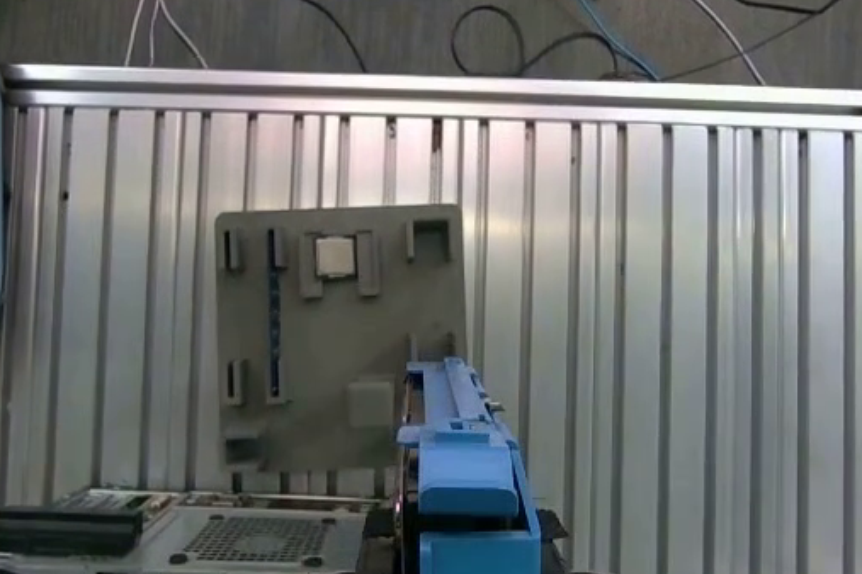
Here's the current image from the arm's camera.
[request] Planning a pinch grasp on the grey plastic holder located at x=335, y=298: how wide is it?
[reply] Roughly 205 mm.
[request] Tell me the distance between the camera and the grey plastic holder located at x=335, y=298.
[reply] It's 564 mm away.
